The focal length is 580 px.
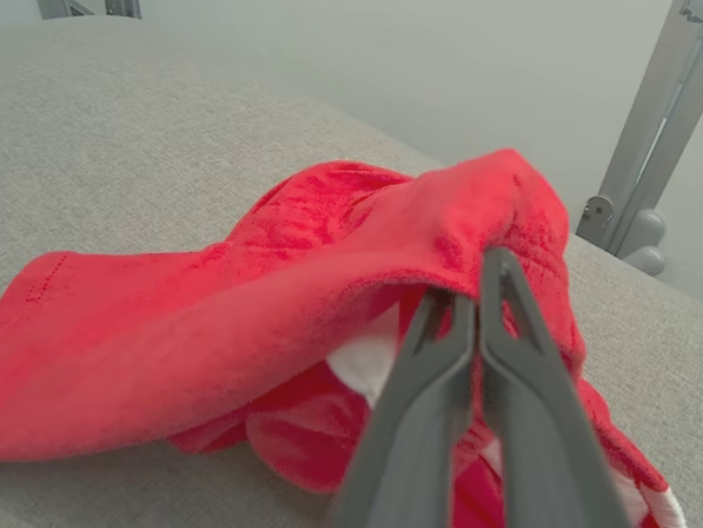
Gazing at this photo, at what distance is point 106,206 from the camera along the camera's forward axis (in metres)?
0.37

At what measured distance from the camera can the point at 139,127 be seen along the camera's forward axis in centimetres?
42.9

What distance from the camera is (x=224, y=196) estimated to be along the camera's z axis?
380mm

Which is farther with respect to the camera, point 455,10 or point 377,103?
point 377,103

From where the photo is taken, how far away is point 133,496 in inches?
10.02

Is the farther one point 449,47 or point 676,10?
point 449,47

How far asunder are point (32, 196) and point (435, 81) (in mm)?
458

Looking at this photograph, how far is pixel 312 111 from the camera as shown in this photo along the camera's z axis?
470mm

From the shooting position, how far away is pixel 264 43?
2.770 ft

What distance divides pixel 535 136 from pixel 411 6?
0.684 feet

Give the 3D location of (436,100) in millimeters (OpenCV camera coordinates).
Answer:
(105, -200, 696)

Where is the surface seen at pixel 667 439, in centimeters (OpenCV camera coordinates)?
(15.5, 8.8, 27.0)

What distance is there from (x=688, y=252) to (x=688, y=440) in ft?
1.24

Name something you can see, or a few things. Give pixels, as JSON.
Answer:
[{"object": "garment", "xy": [234, 327]}]

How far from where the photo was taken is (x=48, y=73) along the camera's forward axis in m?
0.47

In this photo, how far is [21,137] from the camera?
413 millimetres

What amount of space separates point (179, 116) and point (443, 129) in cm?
36.3

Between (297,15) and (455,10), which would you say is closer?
(455,10)
